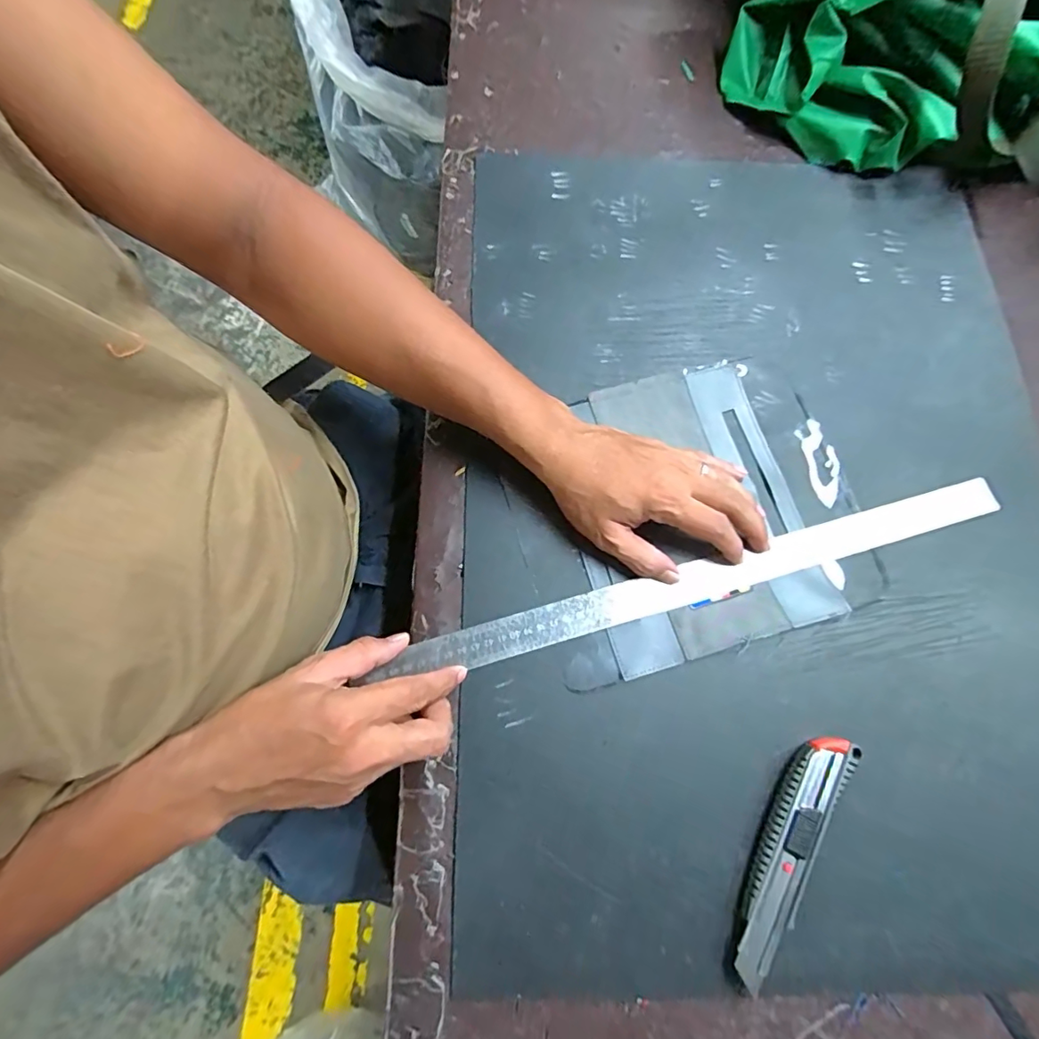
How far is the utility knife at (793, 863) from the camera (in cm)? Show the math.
Opposite edges: (843, 738), (744, 990)
True size across the view ≈ 17.5 cm
Size in pixels = sqrt((843 - 744)^2 + (990 - 738)^2) = 271 px
Focal length ≈ 510 px
Depth = focal length * true size / size in pixels = 510 * 17.5 / 271 = 32.9 cm
